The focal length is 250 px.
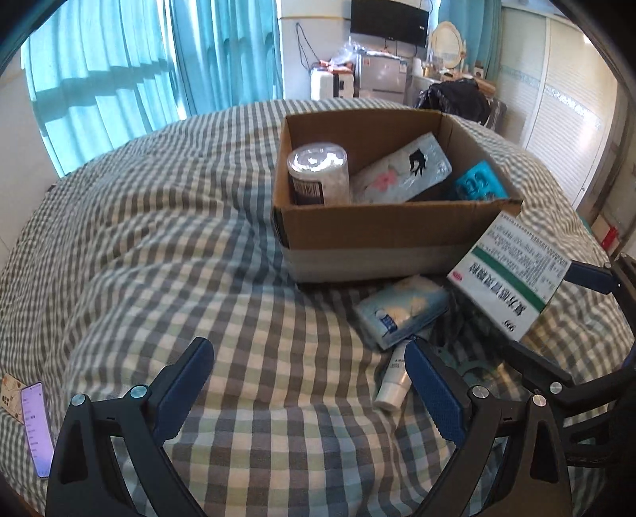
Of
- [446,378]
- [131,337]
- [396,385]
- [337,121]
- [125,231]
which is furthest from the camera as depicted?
[337,121]

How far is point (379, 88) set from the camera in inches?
57.02

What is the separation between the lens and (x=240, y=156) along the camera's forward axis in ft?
1.234

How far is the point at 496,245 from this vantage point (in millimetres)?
142

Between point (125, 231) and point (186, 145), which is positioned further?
point (186, 145)

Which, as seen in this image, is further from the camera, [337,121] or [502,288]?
[337,121]

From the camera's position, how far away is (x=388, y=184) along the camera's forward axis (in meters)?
0.263

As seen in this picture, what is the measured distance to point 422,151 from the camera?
0.245 metres

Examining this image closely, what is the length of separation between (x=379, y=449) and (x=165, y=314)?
0.529ft

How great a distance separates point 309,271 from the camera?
0.213m

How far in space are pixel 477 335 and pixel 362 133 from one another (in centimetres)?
27.3

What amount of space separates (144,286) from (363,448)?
0.192m

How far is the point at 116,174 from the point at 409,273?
0.452 metres

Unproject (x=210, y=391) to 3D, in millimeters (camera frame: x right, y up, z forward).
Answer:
(-56, -68, 120)

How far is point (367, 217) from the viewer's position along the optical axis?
160 millimetres

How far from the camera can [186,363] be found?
3.31 inches

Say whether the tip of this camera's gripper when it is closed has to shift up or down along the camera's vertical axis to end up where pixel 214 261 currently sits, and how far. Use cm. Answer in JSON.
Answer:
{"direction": "up", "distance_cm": 4.5}

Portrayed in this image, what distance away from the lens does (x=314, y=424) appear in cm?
12.0

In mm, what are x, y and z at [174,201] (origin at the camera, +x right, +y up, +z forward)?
(-172, 92, 271)

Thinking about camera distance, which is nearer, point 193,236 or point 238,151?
point 193,236

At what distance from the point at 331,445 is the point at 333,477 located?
2.0 cm

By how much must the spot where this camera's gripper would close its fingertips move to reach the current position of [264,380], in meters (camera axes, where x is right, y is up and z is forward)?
(-0.027, -0.031, 0.007)

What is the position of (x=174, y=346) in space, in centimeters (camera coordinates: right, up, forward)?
(-8.2, -4.5, 12.9)

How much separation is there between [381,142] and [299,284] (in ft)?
0.726

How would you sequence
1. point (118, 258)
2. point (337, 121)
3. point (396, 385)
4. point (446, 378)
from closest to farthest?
1. point (446, 378)
2. point (396, 385)
3. point (118, 258)
4. point (337, 121)

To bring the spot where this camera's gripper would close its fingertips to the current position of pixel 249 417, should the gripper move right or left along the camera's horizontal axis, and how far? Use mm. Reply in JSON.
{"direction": "left", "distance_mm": 32}

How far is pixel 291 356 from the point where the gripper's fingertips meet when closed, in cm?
4.1
